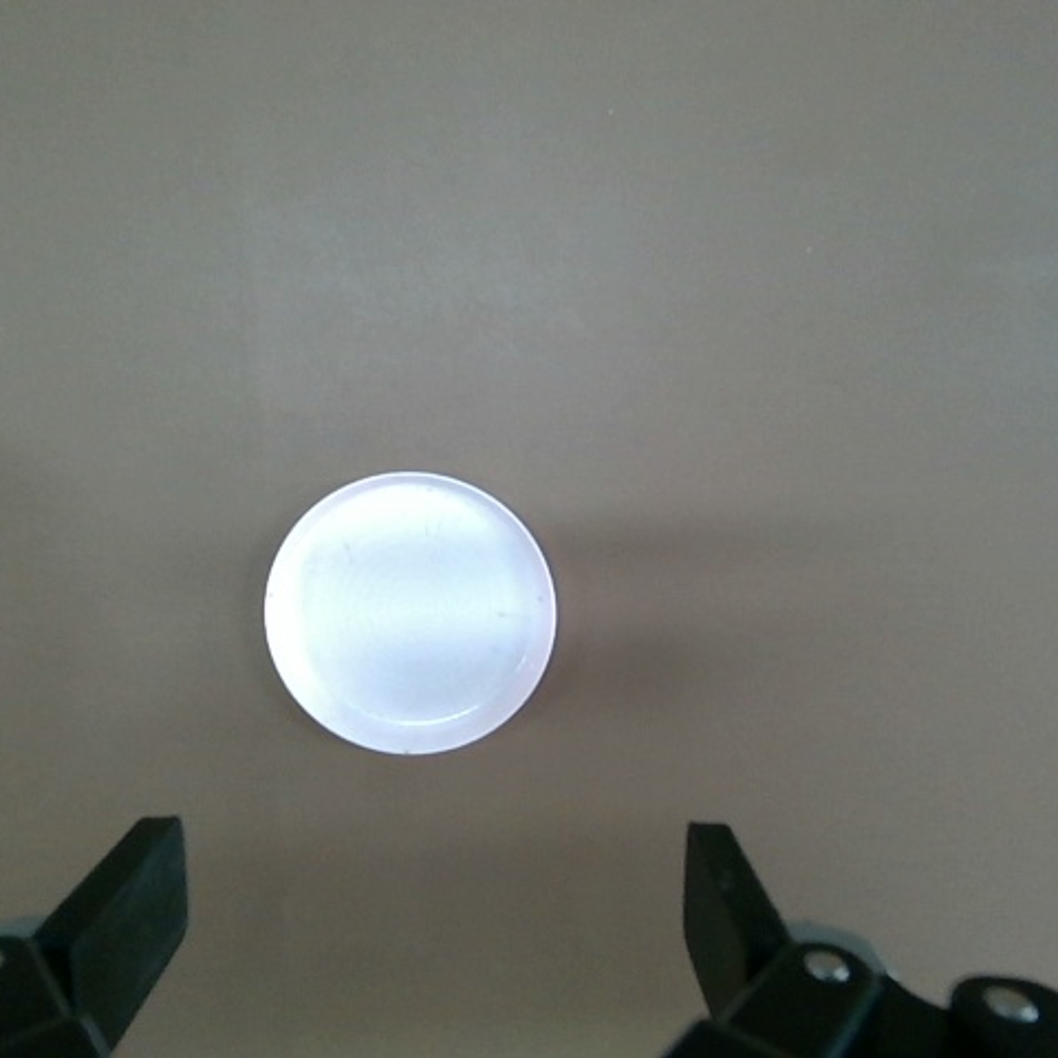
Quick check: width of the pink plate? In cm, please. Roughly 18.5 cm
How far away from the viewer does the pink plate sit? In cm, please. Roughly 56.1 cm
